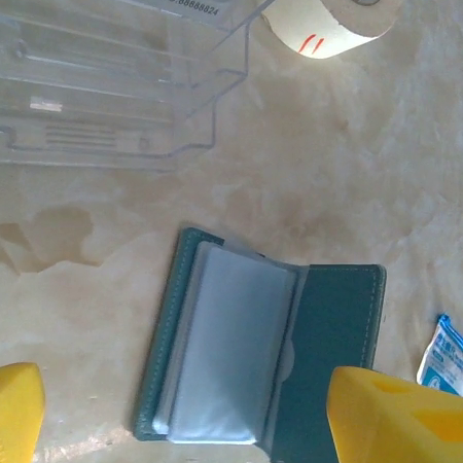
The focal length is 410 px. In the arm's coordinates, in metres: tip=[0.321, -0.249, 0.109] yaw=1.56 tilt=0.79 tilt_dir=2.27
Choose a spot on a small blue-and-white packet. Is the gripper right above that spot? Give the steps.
Small blue-and-white packet: at (455, 364)
Going straight down, the gripper lands at: (49, 325)
Gap right in the picture ≈ 0.381 m
Gap up in the picture ≈ -0.076 m
Picture right, in the arm's axes = (cos(yaw), sin(yaw)) = (cos(1.56), sin(1.56)) = (0.011, 1.000)
Picture up, in the arm's axes = (-sin(yaw), cos(yaw)) = (-1.000, 0.011)
Move = gap right · picture right + gap up · picture up = 0.381 · (0.011, 1.000) + (-0.076) · (-1.000, 0.011) = (0.080, 0.380) m
Goal = tip + move = (0.321, -0.249) + (0.080, 0.380) = (0.401, 0.131) m
Length of the move = √(0.080² + 0.380²) = 0.388 m
Lined up (within 0.02 m)? 0.388 ≥ 0.02, so no
